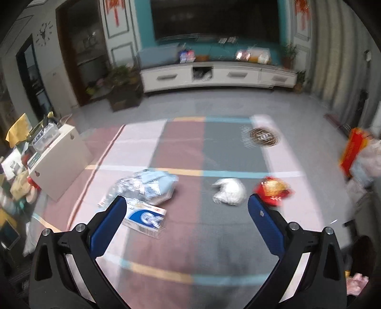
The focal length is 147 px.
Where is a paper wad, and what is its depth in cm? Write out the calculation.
Position in the image: (230, 191)
Edges: (229, 177), (229, 205)
Size in the image = 205 - 177 = 28 px
Actual size ≈ 4.8 cm
Distance = focal length * actual size / size in the image = 147 * 4.8 / 28 = 25.2 cm
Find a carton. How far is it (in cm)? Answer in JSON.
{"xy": [143, 217], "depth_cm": 22.0}
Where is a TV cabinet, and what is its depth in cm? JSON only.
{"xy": [214, 74], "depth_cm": 151.8}
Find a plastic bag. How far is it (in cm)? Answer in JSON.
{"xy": [145, 184], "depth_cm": 23.8}
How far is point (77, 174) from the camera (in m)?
0.322
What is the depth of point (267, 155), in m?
0.319
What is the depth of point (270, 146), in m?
0.339
